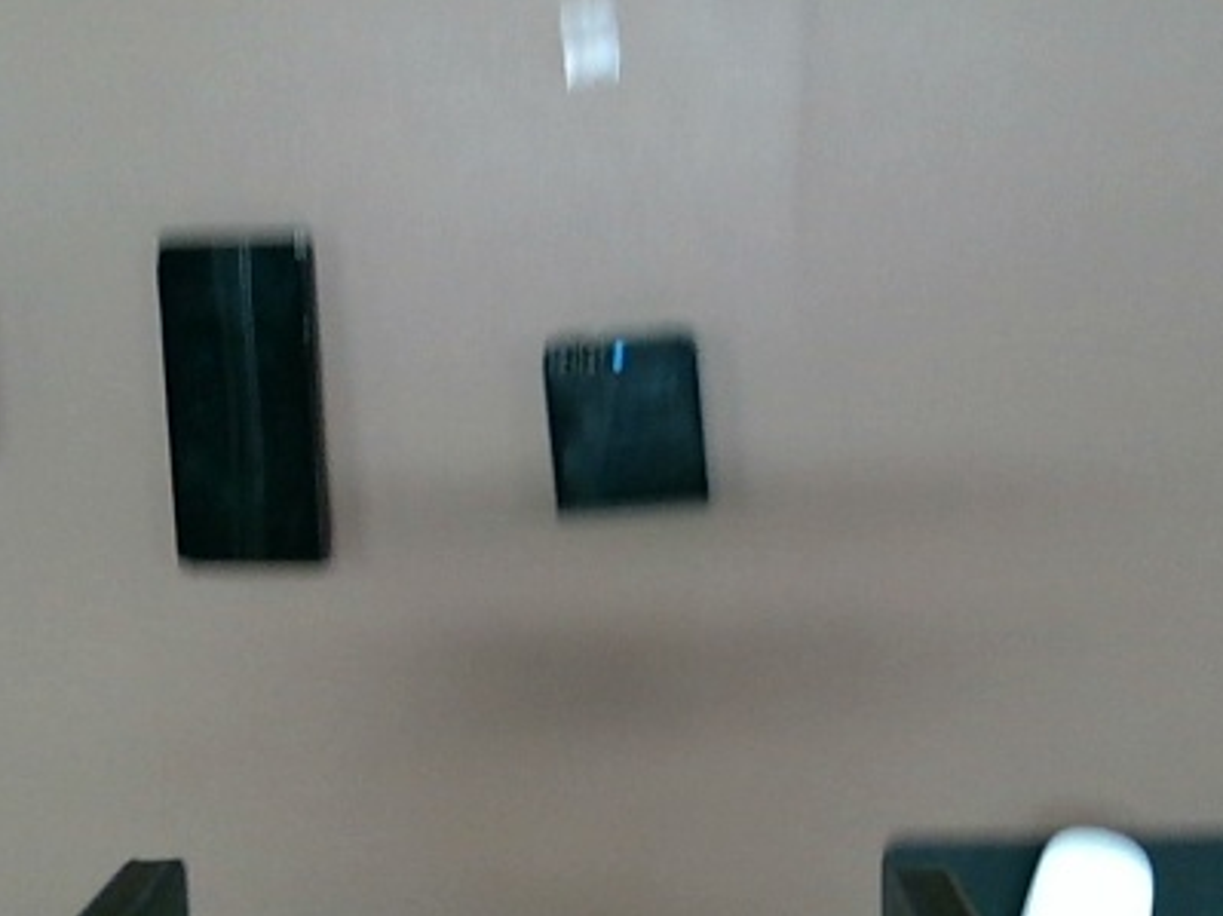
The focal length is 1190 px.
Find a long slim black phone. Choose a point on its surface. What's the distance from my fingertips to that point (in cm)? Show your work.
Where the fingertips would meet: pixel (541, 894), depth: about 16.4 cm
Long slim black phone: pixel (234, 295), depth: about 54.2 cm
Forward = object depth - fingertip depth = 54.2 - 16.4 = 37.8 cm
Right of the fingertips: about -16.4 cm
Down from the fingertips: about -13.1 cm
Total distance = sqrt(forward^2 + right^2 + down^2) = sqrt(37.8^2 + (-16.4)^2 + (-13.1)^2) = 43.2 cm
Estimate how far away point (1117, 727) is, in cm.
56.5
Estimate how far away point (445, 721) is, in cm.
58.4
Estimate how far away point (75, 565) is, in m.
0.581
